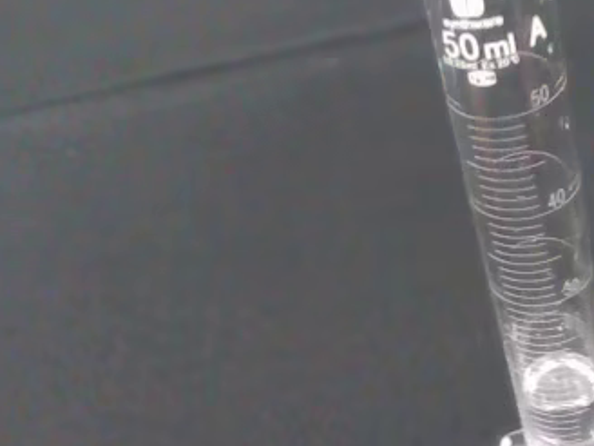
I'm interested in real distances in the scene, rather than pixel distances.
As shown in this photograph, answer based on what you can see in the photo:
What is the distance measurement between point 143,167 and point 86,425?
157mm

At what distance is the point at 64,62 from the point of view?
636 millimetres

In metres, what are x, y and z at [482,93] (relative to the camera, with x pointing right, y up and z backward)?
(0.037, 0.026, -0.222)

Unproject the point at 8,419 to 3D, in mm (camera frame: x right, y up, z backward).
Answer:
(-110, -76, -431)

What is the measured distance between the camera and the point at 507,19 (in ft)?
0.691

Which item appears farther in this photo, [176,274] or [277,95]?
[277,95]

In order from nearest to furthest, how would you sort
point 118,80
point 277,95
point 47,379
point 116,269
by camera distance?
point 47,379 < point 116,269 < point 277,95 < point 118,80

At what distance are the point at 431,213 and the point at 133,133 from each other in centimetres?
18.0

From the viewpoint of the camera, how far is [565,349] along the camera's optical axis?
273 millimetres

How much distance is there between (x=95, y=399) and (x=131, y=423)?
0.022 metres

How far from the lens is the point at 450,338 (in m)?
0.395

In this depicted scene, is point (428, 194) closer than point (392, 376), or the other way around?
point (392, 376)

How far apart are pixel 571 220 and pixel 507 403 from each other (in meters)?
0.134

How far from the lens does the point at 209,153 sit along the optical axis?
52.9 cm

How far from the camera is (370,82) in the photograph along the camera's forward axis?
535 millimetres

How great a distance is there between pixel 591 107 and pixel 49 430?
259mm

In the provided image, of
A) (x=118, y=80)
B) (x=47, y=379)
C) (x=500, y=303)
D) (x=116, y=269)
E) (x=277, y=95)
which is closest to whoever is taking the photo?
(x=500, y=303)

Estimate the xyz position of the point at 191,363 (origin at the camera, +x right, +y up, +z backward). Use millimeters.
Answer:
(-40, -54, -425)

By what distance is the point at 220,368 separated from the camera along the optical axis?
16.44 inches

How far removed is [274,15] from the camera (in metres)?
0.611

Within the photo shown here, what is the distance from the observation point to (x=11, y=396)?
44.0 centimetres
